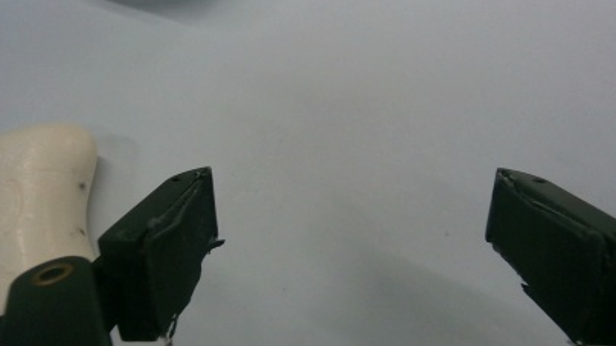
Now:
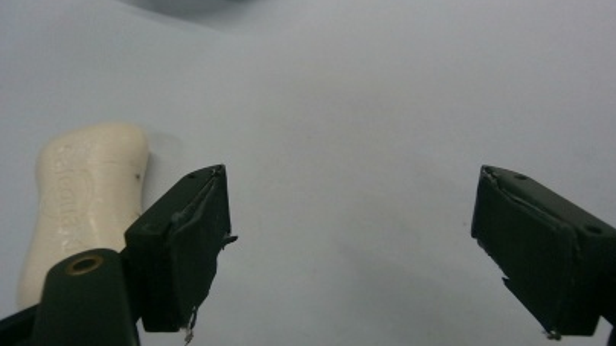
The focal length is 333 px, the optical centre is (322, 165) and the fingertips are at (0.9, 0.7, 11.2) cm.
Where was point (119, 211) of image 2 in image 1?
[56, 227]
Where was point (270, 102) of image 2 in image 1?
[239, 102]
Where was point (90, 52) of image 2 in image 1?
[35, 44]
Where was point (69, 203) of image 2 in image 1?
out of view
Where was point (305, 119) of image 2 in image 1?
[278, 121]
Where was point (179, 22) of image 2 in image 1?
[138, 13]
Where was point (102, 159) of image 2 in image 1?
[37, 166]
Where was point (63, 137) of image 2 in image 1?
out of view
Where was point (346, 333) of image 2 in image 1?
out of view
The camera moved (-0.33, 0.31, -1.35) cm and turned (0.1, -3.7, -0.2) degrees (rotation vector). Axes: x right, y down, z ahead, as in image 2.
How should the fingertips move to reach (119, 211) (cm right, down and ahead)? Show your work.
Match in image 1: (56, 227)
Lens distortion: small
Without the rotation = (56, 227) rotated by (-0.1, 3.7, 0.2) degrees = (89, 224)
Disparity in x = 89 − 119 = -30 px
Pixels from centre = 89 − 322 = -233 px
Depth = (focal length × move right − pixels from centre × move ahead) / disparity = (333 × (-0.33) − (-233) × (-1.35)) / (-30) = (-109.89 − 314.55) / (-30) = -424.44 / (-30) = 14.1 cm
Right of the camera = (x − centre x) × depth / focal length = (119 − 322) × 14.1 / 333 = -8.6 cm
Down from the camera = (y − centre y) × depth / focal length = (211 − 165) × 14.1 / 333 = 1.9 cm
From the fingertips = (right, down, depth) − fingertips = (-8.6, 1.9, 14.1) − (0.9, 0.7, 11.2) = (-9.5, 1.2, 2.9) cm
Between the fingers? no
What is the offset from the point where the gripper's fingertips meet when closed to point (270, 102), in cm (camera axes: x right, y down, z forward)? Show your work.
Match in image 1: (239, 102)
Lens distortion: small
Without the rotation = (239, 102) rotated by (-0.1, 3.7, 0.2) degrees = (262, 103)
Disparity in x = 262 − 270 = -8 px, too small to triangulate
Depth by eye ≈ 20.0 cm
Right of the camera = (x − centre x) × depth / focal length = (270 − 322) × 20.0 / 333 = -3.1 cm
Down from the camera = (y − centre y) × depth / focal length = (102 − 165) × 20.0 / 333 = -3.8 cm
From the fingertips = (right, down, depth) − fingertips = (-3.1, -3.8, 20.0) − (0.9, 0.7, 11.2) = (-4.0, -4.5, 8.8) cm
Between the fingers? no
